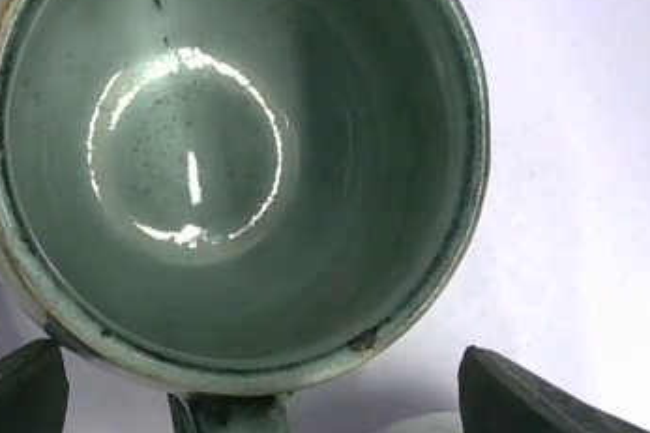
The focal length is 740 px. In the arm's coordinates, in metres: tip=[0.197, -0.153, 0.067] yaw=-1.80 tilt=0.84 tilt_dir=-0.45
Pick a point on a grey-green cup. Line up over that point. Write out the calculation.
Grey-green cup: at (223, 102)
Where the gripper would land: (261, 358)
Error right in the picture ≈ -0.005 m
Error up in the picture ≈ 0.054 m
Picture right, in the arm's axes = (cos(yaw), sin(yaw)) = (cos(-1.80), sin(-1.80)) = (-0.227, -0.974)
Picture up, in the arm's axes = (-sin(yaw), cos(yaw)) = (0.974, -0.227)
Move = error right × picture right + error up × picture up = -0.005 × (-0.227, -0.974) + 0.054 × (0.974, -0.227) = (0.054, -0.007) m
New position = tip + move = (0.197, -0.153) + (0.054, -0.007) = (0.251, -0.160) m
Length of the move = √(0.054² + (-0.007)²) = 0.054 m
Lined up to begin with (within 0.02 m)? 0.054 ≥ 0.02, so no
